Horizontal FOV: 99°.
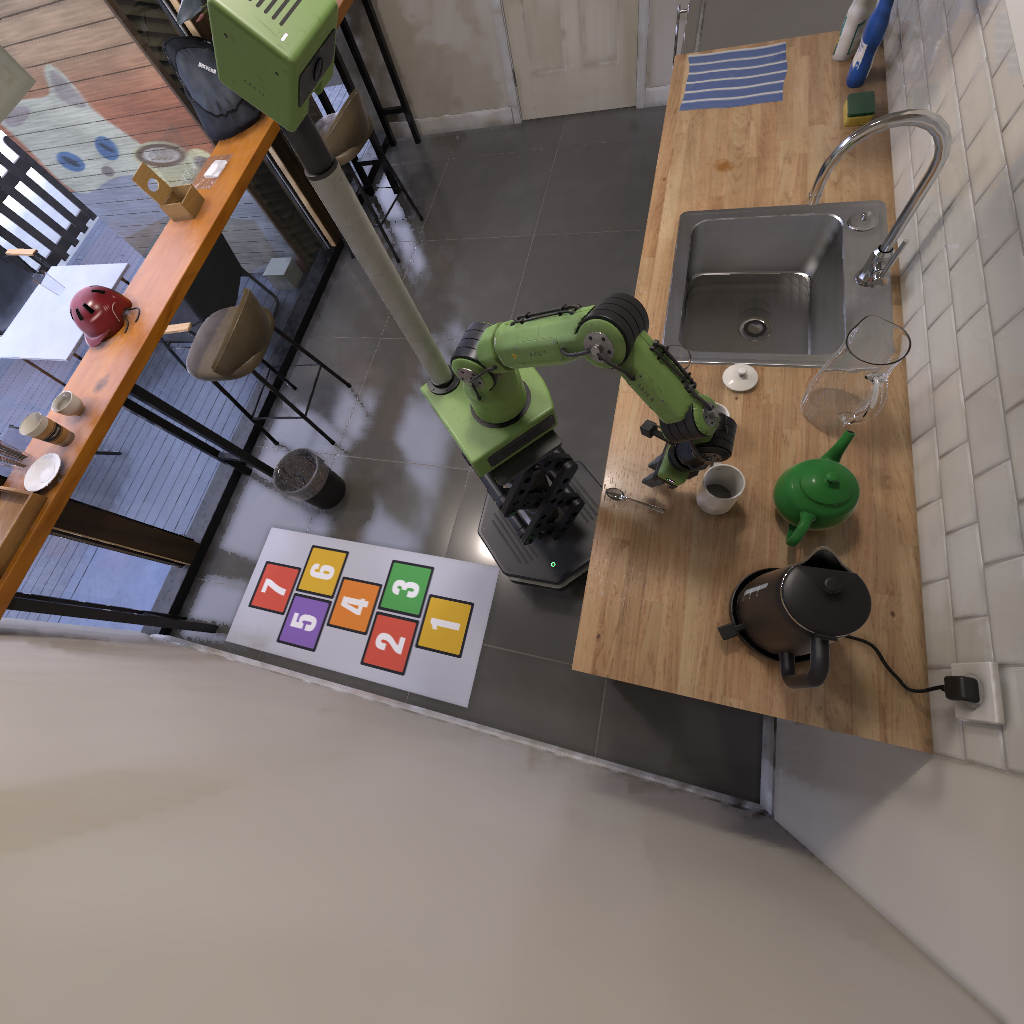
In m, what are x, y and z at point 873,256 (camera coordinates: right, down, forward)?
(0.839, -0.593, 1.015)

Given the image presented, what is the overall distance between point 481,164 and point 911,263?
9.783ft

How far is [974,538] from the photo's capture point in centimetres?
71.1

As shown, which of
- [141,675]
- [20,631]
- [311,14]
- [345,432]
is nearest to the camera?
[311,14]

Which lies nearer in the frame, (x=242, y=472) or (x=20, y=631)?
(x=20, y=631)

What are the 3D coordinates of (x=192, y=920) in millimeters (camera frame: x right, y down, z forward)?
(-305, 389, 417)

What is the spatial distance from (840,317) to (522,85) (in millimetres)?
3100

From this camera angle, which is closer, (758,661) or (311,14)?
(311,14)

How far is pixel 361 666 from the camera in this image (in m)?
1.961

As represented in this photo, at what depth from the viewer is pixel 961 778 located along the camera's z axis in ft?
2.227

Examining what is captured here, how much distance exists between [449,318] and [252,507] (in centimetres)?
156.2

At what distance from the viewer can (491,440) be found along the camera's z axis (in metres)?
1.024

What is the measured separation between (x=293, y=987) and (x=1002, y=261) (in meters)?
1.349

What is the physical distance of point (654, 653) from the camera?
34.99 inches

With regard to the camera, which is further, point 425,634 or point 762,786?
point 425,634

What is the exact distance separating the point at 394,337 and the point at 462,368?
6.646 ft

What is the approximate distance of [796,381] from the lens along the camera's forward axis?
3.365 feet

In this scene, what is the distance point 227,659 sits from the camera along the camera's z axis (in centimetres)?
201.1

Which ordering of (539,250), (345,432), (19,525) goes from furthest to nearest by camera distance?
1. (539,250)
2. (345,432)
3. (19,525)

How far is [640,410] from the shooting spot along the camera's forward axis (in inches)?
42.88

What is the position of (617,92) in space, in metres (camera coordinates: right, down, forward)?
(0.688, -2.734, 2.850)

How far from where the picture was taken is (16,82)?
1.511 meters

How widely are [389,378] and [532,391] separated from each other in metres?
1.745
